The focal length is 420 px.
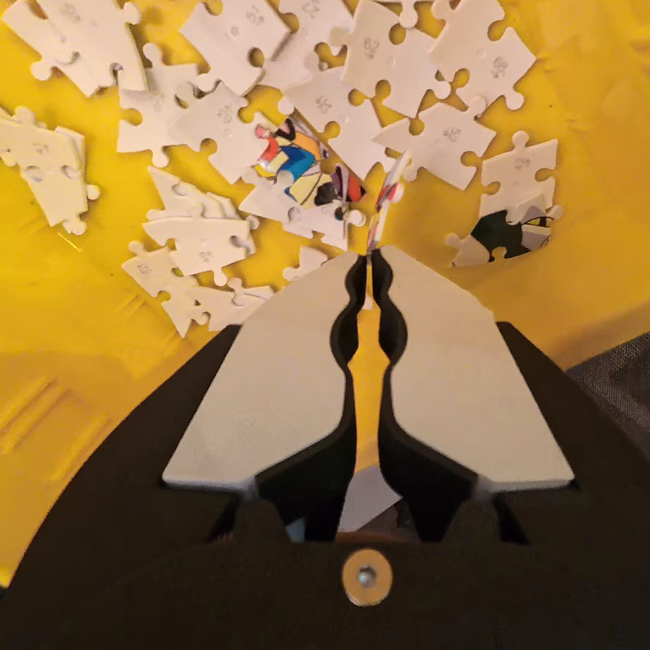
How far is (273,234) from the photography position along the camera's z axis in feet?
0.553

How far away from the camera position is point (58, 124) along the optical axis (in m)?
0.155

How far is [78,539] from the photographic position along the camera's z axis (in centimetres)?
6.4

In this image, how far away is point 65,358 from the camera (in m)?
0.165

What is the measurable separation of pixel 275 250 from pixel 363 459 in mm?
90

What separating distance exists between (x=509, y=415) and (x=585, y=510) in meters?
0.018

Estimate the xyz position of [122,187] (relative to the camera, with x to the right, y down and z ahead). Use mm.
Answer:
(-75, -54, 165)

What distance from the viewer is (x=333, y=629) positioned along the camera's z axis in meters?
0.048

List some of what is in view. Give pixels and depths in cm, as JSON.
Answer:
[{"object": "yellow bin", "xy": [626, 167], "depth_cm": 11.4}]

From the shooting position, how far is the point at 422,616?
48 mm

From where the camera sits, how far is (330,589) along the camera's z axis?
5.1 centimetres

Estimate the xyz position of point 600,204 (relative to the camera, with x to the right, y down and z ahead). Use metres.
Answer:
(0.105, -0.046, 0.143)

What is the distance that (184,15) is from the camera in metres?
0.129
